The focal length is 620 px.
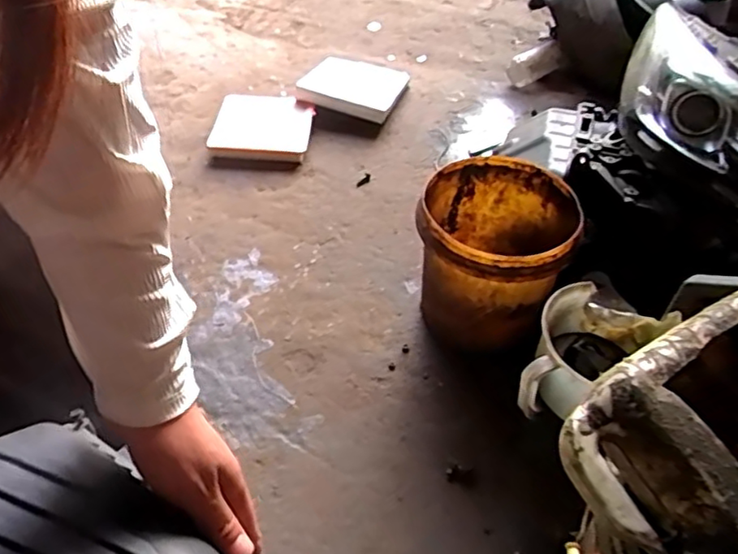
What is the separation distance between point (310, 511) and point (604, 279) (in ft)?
2.260

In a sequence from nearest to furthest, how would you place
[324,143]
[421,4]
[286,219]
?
[286,219] < [324,143] < [421,4]

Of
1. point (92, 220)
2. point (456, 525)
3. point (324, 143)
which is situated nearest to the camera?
point (92, 220)

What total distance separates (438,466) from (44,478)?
2.300 ft

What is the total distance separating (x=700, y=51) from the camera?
1.079 m

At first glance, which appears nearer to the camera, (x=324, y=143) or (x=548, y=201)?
(x=548, y=201)

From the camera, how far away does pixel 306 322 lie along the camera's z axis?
1.186 metres

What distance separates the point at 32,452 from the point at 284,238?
0.965m

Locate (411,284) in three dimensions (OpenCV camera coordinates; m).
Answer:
(0.084, 0.013, 1.246)

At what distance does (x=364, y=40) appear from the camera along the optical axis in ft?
7.098

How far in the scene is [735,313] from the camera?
565 millimetres

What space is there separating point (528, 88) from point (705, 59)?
0.880 m

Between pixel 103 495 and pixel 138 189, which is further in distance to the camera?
pixel 103 495

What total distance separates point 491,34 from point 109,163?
218.8cm

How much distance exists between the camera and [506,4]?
8.036 feet

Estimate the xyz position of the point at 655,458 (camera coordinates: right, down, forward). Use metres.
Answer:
(0.229, 0.144, 0.508)

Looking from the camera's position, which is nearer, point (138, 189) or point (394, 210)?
point (138, 189)

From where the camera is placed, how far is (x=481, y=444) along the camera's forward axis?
1.000 m

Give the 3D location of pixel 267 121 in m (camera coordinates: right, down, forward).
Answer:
(-0.299, -0.459, 1.783)

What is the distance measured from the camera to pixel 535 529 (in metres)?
0.919

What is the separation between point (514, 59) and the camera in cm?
190.9

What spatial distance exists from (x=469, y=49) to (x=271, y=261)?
126.4 cm

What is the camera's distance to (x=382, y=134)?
164.9cm
